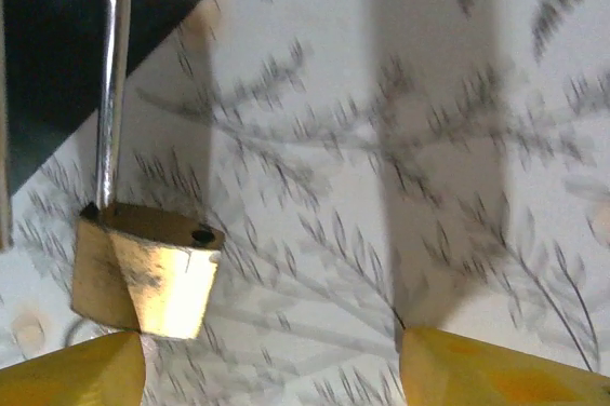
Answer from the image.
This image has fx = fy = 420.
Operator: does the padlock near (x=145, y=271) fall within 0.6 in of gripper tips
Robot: No.
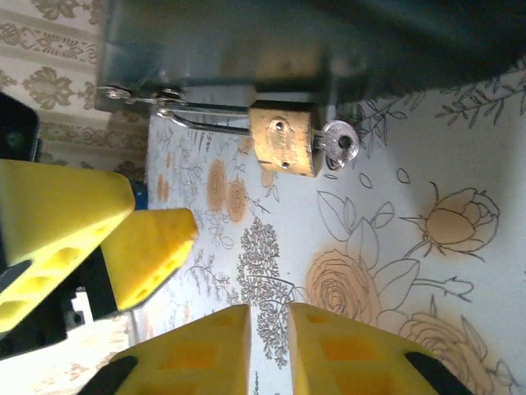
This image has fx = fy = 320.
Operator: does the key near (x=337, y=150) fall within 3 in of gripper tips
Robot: Yes.
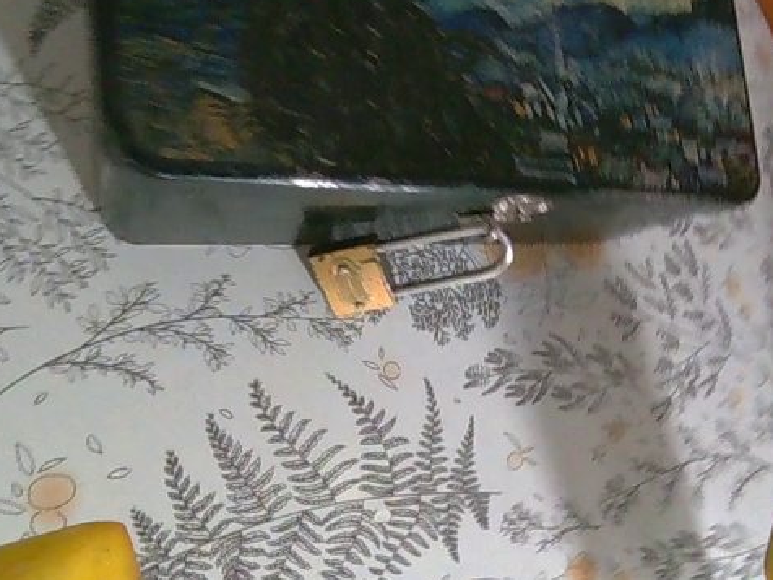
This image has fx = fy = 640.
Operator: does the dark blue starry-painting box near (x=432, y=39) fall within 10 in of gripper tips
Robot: Yes.
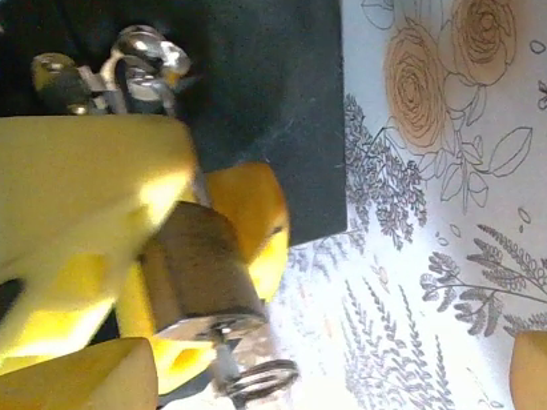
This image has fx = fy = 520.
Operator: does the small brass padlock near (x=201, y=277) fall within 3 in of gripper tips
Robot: Yes.
